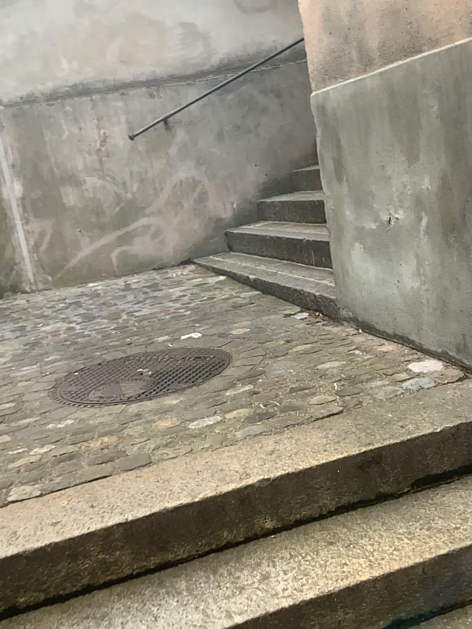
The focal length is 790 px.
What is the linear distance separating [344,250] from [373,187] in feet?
1.44

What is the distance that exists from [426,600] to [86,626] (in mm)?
785

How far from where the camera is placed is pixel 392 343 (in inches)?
119

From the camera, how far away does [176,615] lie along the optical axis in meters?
1.76

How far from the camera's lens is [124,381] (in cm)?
310

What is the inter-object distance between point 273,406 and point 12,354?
72.0 inches

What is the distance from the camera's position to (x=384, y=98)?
2.73 meters

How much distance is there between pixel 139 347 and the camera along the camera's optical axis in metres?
3.61

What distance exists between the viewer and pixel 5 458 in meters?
2.45

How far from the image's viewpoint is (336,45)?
293 cm

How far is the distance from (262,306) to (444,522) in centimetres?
214

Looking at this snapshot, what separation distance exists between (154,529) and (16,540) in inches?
13.0

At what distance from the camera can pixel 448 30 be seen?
2.30 metres

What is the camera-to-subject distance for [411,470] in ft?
7.08

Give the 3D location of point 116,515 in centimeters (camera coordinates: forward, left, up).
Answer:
(196, 30, -50)

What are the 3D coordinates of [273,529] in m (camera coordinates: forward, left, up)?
(2.06, -0.10, -0.56)

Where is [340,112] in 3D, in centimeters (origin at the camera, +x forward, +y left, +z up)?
(303, -40, 77)
